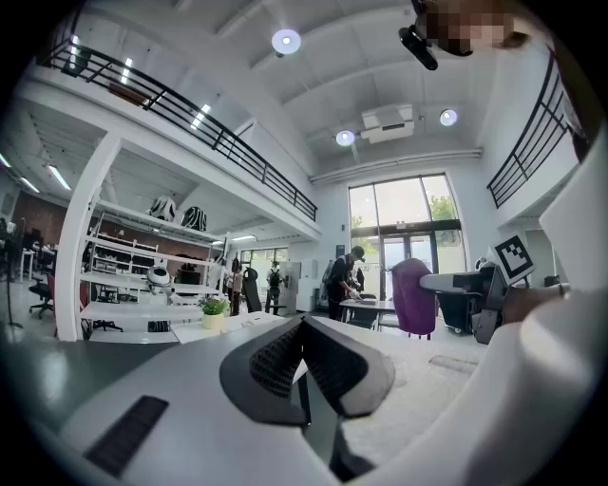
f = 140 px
what's the real distance point x=281, y=180 to point x=273, y=142
(in cm) Tell me briefly.
=> Somewhere around 117 cm.
What distance separates point x=273, y=142 from the camera? (in cm) Answer in a sentence.
=> The camera is 349 cm from point x=273, y=142.
What distance separates point x=309, y=228 from the camera? (in cm) Answer in a sentence.
=> That's 429 cm.
